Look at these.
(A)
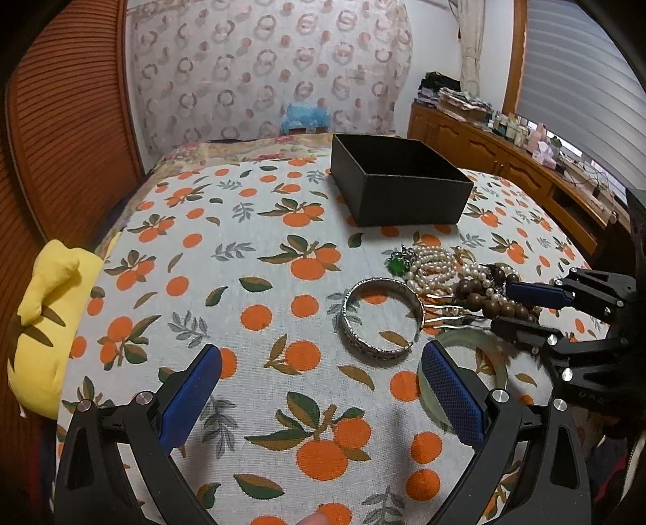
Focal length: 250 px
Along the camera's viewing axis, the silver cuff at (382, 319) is 0.17 m out.
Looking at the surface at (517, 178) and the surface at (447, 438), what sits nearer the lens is the surface at (447, 438).
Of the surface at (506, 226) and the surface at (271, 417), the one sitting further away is the surface at (506, 226).
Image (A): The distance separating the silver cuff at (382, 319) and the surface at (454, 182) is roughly 0.16 m.
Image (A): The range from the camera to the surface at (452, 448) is 0.11 m.
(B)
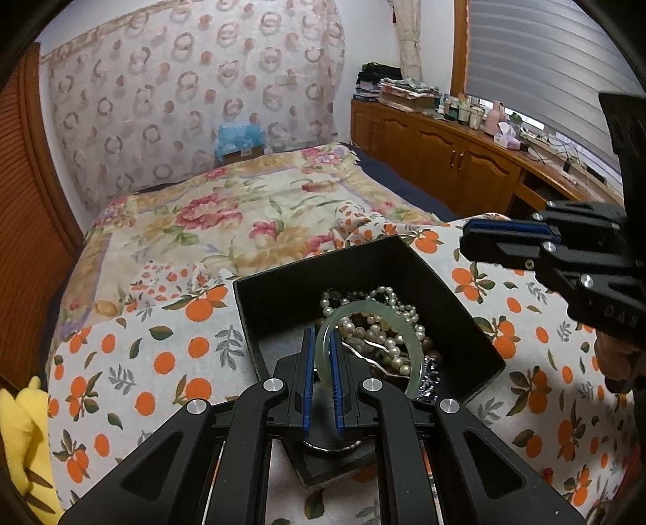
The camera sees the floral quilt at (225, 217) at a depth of 0.82 m.
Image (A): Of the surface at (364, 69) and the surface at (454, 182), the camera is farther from the surface at (364, 69).
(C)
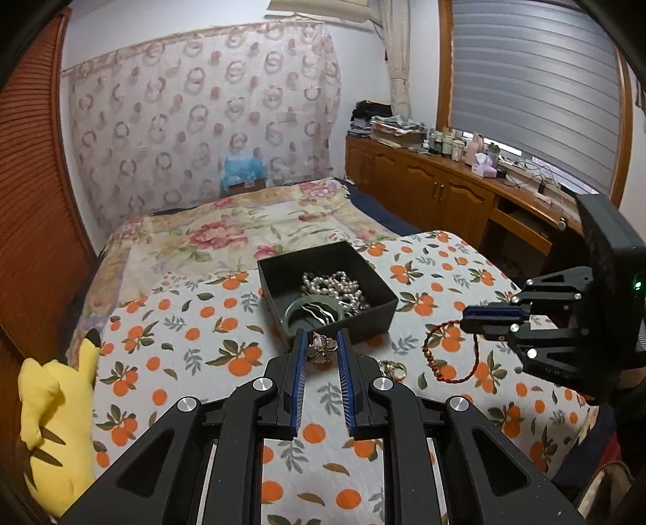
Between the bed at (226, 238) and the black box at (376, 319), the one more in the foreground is the black box.
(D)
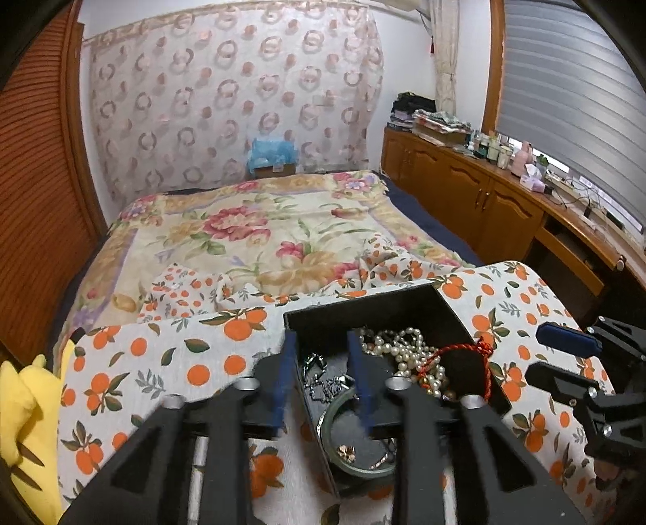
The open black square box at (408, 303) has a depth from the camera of 0.20 m.
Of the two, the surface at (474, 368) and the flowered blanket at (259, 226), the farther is the flowered blanket at (259, 226).
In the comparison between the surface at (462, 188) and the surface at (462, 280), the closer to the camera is the surface at (462, 280).
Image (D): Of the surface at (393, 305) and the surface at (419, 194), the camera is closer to the surface at (393, 305).
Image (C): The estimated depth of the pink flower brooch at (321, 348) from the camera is 0.12 m.
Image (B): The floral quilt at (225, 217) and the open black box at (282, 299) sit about 0.75 m from each other.
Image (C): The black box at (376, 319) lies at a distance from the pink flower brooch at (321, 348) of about 0.15 m.
